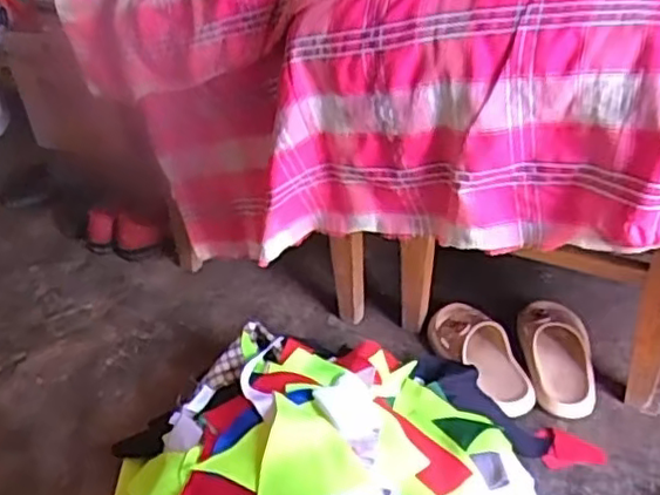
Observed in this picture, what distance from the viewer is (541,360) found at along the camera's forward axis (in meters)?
1.094

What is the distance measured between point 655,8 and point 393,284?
31.11 inches

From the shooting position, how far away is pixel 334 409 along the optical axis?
954 millimetres

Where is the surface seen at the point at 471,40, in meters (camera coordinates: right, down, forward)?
(0.145, -0.214, 0.770)

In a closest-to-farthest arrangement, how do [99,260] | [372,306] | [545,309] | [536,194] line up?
1. [536,194]
2. [545,309]
3. [372,306]
4. [99,260]

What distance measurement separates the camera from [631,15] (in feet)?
2.316

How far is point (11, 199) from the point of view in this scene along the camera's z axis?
1635 mm

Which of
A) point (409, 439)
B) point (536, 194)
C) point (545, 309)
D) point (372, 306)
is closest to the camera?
point (536, 194)

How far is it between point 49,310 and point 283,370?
0.545 metres

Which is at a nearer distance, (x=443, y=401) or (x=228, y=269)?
(x=443, y=401)

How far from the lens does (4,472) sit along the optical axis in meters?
1.033

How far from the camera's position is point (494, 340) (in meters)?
1.120

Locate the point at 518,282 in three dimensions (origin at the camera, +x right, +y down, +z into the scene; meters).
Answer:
(0.309, 0.057, 1.236)

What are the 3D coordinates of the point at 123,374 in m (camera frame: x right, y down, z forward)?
(-0.338, 0.208, 1.184)

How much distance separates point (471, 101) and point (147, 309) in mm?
753

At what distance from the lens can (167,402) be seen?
1.137m

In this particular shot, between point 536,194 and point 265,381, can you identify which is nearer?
point 536,194

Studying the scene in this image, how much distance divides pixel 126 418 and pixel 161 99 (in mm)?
497

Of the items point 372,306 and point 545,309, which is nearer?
point 545,309

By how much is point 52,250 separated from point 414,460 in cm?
90.8

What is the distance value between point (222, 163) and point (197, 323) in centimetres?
29.9

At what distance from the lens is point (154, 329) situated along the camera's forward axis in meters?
1.263

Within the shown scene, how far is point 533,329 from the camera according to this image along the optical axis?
111.7 cm
